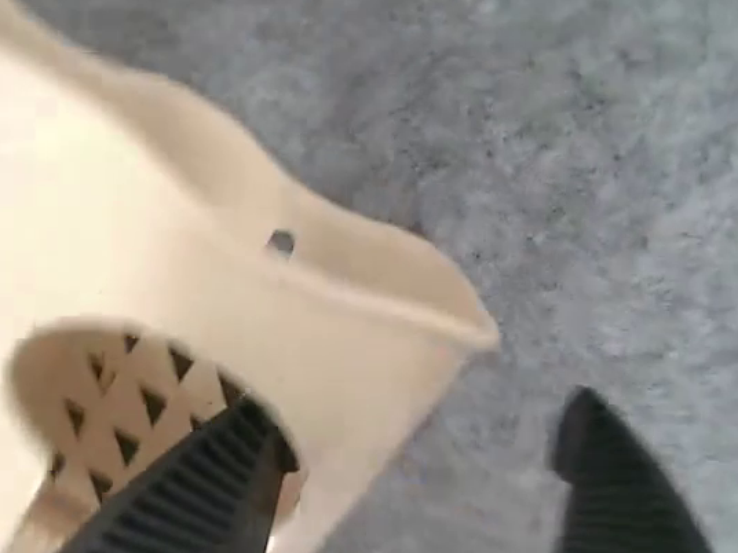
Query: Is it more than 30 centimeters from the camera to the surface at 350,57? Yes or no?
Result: No
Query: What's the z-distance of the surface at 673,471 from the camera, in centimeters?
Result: 18.5
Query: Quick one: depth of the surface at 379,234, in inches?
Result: 6.3
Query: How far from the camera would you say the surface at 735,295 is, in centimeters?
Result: 16.9
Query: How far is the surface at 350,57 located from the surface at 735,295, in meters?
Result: 0.117
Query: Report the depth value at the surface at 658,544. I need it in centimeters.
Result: 8.6
